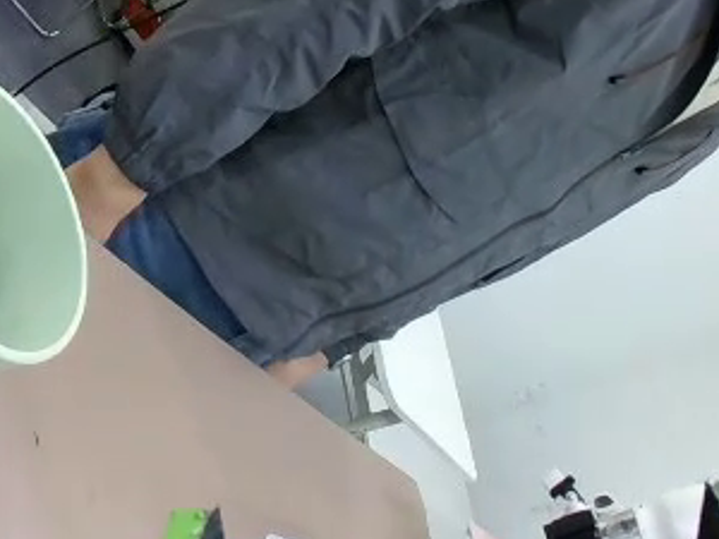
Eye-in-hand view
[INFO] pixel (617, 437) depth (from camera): 3477mm
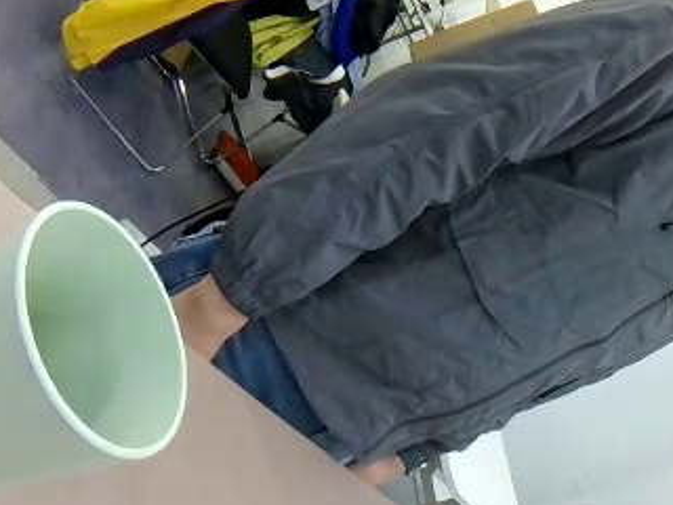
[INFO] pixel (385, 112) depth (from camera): 673mm
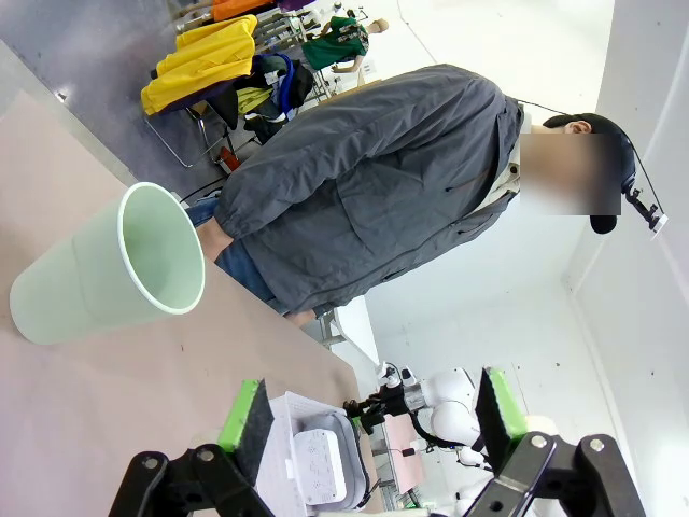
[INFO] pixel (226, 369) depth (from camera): 534mm
